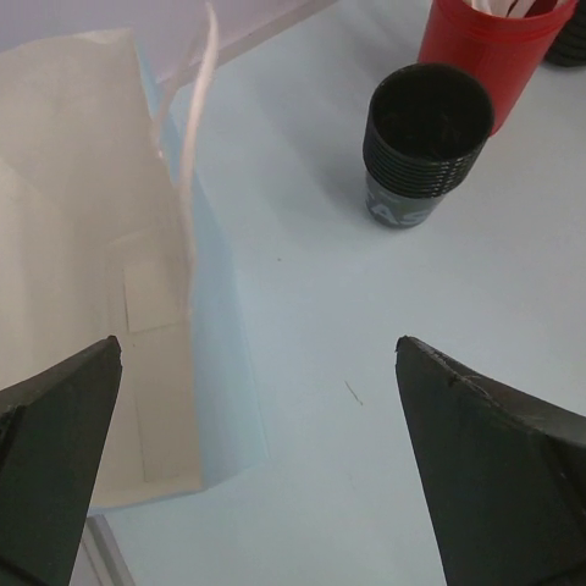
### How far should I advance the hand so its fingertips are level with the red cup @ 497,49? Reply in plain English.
30.4 centimeters or so.

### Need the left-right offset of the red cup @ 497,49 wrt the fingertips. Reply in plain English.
Looks like 18.9 centimeters to the right.

